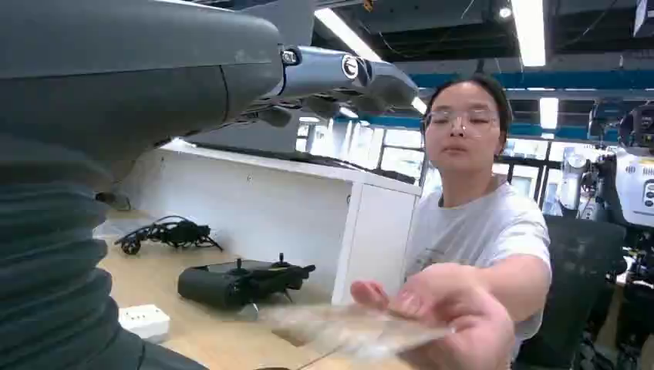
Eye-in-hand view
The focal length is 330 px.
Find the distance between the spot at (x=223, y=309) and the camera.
0.514 metres.
